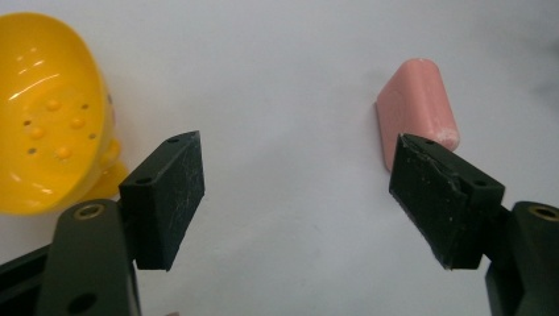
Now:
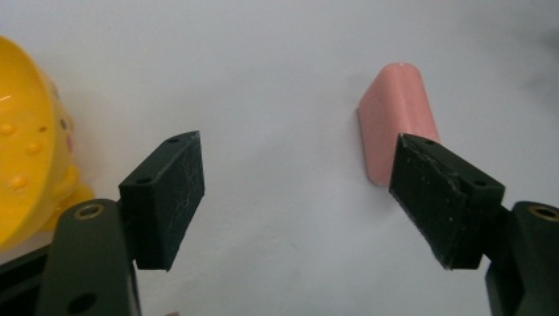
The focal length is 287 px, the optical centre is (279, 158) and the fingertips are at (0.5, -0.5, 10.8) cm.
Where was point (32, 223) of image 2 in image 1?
[83, 185]
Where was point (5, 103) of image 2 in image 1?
[54, 80]
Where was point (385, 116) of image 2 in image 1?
[405, 107]
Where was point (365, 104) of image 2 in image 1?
[384, 97]
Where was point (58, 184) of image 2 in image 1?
[105, 153]
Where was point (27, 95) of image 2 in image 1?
[73, 74]
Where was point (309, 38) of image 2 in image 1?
[329, 36]
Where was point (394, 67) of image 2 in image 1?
[414, 62]
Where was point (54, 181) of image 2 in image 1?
[103, 148]
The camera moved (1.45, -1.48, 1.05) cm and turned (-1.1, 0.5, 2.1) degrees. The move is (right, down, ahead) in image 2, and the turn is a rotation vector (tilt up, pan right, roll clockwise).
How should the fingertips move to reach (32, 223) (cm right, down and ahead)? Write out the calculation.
Same point in image 1: (83, 185)
Lens distortion: small
With the camera's turn undone = (83, 185) rotated by (1.1, -0.5, -2.1) degrees = (81, 187)
Parallax in x = 81 - 32 = 49 px
Pixels from centre = 81 - 279 = -198 px
Depth = (focal length * move right - pixels from centre * move ahead) / parallax = (287 * 1.45 - (-198) * 1.05) / 49 = (416.15 - (-207.9)) / 49 = 624.05 / 49 = 12.7 cm
Right of the camera ≈ -11.1 cm
Down from the camera ≈ 2.9 cm
From the fingertips = (right, down, depth) - fingertips = (-11.1, 2.9, 12.7) - (0.5, -0.5, 10.8) = (-11.6, 3.4, 1.9) cm
Between the fingers? no
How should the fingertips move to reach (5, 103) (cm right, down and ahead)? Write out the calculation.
Same point in image 1: (54, 80)
Lens distortion: small
With the camera's turn undone = (54, 80) rotated by (1.1, -0.5, -2.1) degrees = (46, 82)
Parallax in x = 46 - 5 = 41 px
Pixels from centre = 46 - 279 = -233 px
Depth = (focal length * move right - pixels from centre * move ahead) / parallax = (287 * 1.45 - (-233) * 1.05) / 41 = (416.15 - (-244.65)) / 41 = 660.8 / 41 = 16.1 cm
Right of the camera = (x - centre x) * depth / focal length = (5 - 279) * 16.1 / 287 = -15.4 cm
Down from the camera = (y - centre y) * depth / focal length = (103 - 158) * 16.1 / 287 = -3.1 cm
From the fingertips = (right, down, depth) - fingertips = (-15.4, -3.1, 16.1) - (0.5, -0.5, 10.8) = (-15.9, -2.6, 5.3) cm
Between the fingers? no
